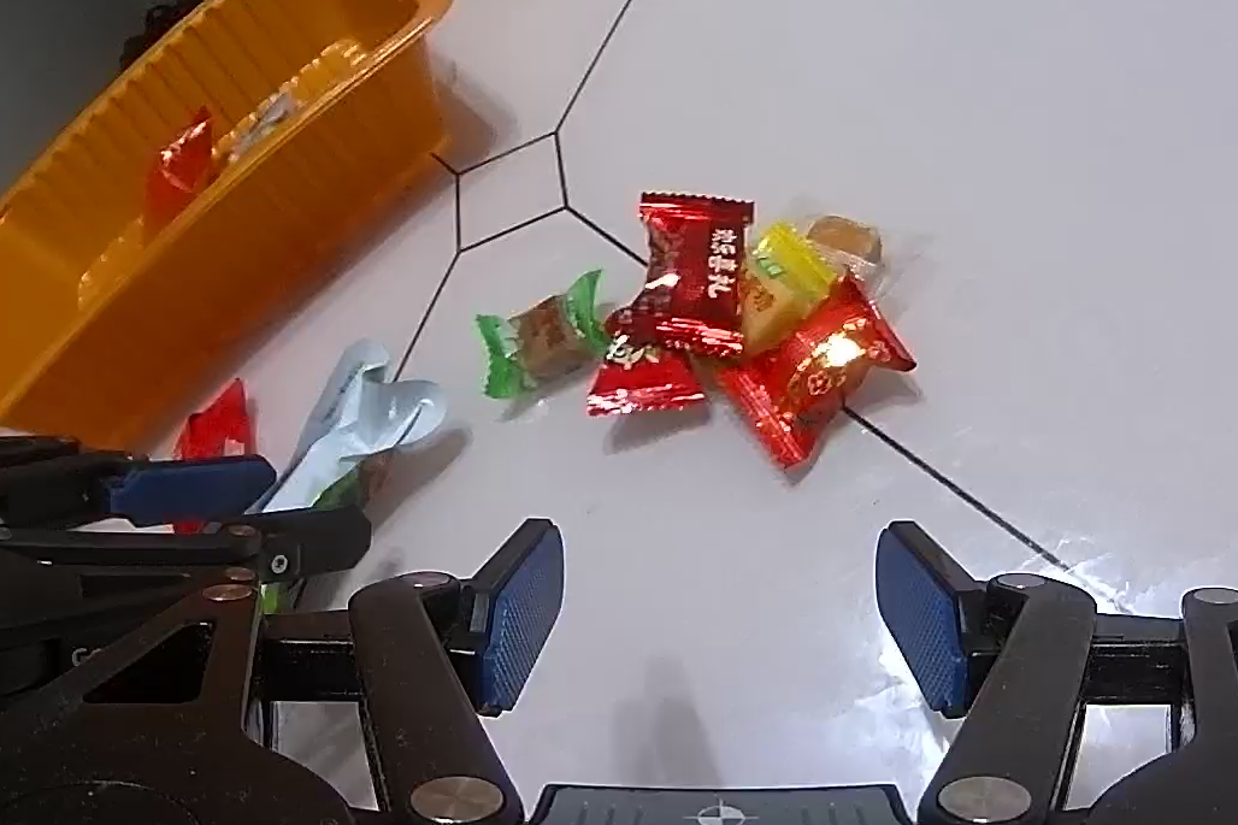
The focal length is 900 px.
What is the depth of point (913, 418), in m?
0.235
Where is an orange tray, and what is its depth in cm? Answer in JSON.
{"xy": [95, 330], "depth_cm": 28.6}
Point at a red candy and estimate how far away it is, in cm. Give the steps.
Position in the image: (791, 390)
Opposite edges: (749, 424), (886, 324)
Apparent size = √((886 − 749)² + (424 − 324)²) = 170 px
Real size ≈ 4.4 cm
Depth = focal length × real size / apparent size = 900 × 4.4 / 170 = 23.3 cm
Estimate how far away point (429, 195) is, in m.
0.355
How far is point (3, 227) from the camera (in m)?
0.387
